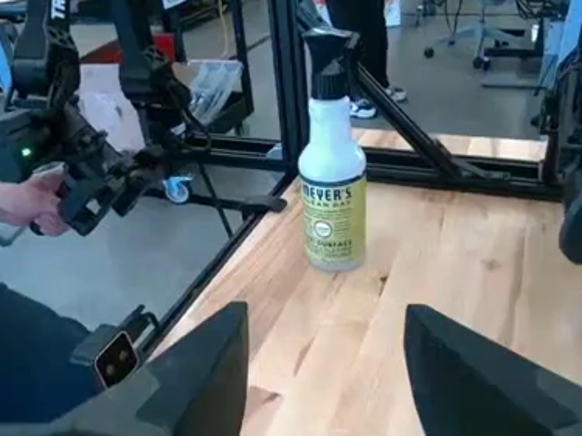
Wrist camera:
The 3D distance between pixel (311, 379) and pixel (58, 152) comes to three hundred fifty-six millimetres.
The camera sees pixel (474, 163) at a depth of six hundred ninety-six millimetres.
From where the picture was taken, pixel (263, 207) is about six hundred seventy-seven millimetres away.
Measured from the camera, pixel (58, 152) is five hundred thirty-seven millimetres away.
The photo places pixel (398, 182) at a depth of six hundred ninety-eight millimetres.
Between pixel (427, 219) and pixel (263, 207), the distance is two hundred thirteen millimetres.
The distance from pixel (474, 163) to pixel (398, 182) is one hundred seven millimetres.
